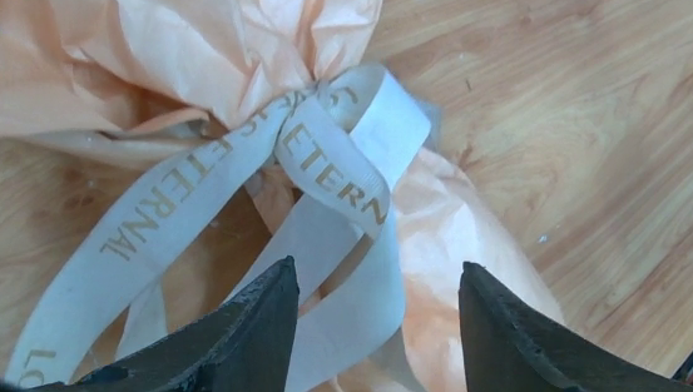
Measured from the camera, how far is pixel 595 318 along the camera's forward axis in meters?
0.330

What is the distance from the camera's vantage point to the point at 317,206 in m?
0.181

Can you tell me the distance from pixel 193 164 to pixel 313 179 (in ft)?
0.122

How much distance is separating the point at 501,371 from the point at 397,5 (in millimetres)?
247

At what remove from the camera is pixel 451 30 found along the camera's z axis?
0.316 m

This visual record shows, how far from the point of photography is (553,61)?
34.9 cm

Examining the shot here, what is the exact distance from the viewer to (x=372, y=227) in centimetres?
17.5

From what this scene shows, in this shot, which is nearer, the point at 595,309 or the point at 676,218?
the point at 595,309

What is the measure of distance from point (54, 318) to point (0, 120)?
0.081 m

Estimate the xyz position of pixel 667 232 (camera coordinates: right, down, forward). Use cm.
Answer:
(23.2, 2.6, 37.3)

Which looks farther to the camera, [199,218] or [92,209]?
[92,209]

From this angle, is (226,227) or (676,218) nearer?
(226,227)

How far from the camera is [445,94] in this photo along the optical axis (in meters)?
0.306

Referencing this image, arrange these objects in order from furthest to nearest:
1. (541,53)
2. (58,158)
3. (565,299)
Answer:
(541,53)
(565,299)
(58,158)

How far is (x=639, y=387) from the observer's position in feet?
0.220

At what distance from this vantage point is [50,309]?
188 millimetres

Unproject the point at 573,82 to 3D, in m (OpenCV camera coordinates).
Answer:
(0.152, -0.076, 0.354)

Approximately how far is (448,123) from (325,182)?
0.148 meters

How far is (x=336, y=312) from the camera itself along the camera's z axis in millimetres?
189

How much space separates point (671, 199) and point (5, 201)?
0.404 metres

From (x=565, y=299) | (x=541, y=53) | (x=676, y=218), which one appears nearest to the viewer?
(x=565, y=299)

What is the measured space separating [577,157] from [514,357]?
11.42 inches

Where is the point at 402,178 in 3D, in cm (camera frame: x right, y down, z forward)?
(2.1, -0.6, 19.9)
